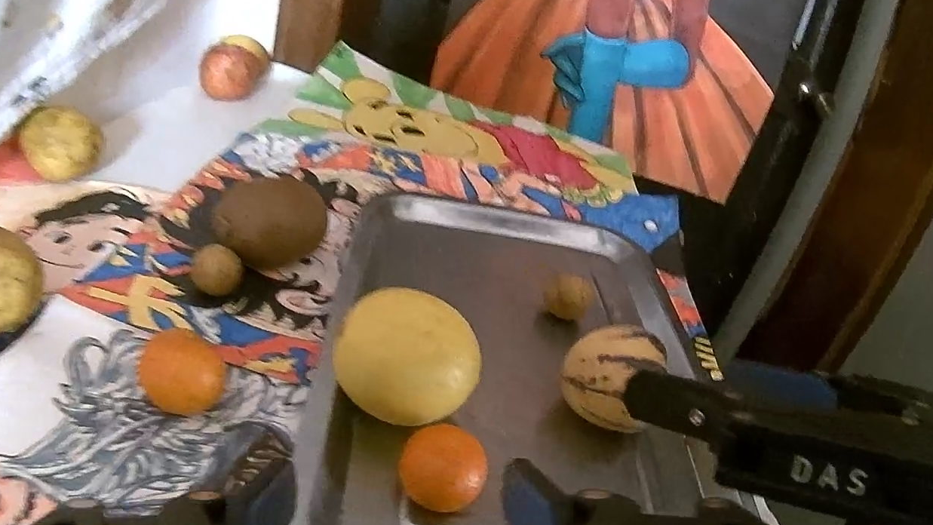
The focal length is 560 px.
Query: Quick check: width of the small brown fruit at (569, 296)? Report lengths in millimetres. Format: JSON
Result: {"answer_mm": 27}
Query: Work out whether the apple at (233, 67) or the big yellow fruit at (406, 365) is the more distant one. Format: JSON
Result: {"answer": "apple"}
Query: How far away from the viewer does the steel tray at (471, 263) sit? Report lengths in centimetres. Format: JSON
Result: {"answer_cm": 35.4}
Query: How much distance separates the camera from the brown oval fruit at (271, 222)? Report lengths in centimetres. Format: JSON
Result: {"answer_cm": 28.8}
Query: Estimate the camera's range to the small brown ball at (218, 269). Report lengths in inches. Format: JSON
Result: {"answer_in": 10.5}
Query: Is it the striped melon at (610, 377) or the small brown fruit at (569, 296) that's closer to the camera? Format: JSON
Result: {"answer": "striped melon"}
